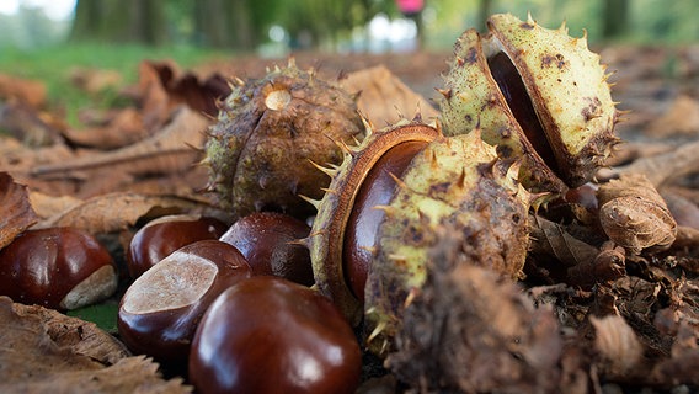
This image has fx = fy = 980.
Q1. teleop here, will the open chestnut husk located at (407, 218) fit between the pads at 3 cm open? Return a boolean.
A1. false

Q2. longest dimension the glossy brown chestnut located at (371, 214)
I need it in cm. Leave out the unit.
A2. 3.3

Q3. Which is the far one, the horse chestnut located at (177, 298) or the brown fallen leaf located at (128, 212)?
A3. brown fallen leaf

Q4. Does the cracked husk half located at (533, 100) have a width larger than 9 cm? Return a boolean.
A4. false

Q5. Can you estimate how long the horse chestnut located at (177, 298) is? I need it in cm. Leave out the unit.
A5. 3.3

